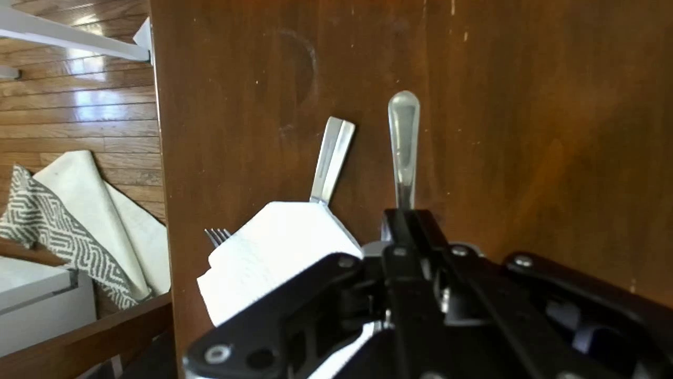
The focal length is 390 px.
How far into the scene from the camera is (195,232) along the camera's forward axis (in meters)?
0.301

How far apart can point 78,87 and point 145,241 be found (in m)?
0.624

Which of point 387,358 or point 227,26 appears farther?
point 227,26

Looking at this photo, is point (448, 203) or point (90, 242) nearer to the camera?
point (448, 203)

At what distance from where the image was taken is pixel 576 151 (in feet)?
0.661

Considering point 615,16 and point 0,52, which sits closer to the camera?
point 615,16

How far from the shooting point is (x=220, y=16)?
0.271m

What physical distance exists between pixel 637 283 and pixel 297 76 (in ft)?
0.741

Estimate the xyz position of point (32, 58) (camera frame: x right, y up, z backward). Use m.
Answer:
(-1.183, 0.515, -1.492)

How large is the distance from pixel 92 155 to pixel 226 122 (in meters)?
1.422

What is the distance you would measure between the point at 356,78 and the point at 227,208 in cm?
13.4

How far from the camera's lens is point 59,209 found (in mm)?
1495

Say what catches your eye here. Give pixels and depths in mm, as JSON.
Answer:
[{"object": "white napkin", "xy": [284, 241], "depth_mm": 263}, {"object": "flat metal handle", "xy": [330, 161], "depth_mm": 251}, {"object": "teaspoon", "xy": [404, 140], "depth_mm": 168}]

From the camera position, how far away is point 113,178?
140.6cm

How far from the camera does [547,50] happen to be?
201 mm

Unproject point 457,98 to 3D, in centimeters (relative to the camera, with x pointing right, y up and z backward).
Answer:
(6.7, 5.3, -22.0)

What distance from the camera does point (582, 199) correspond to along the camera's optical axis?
20.3cm

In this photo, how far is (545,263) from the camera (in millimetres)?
119
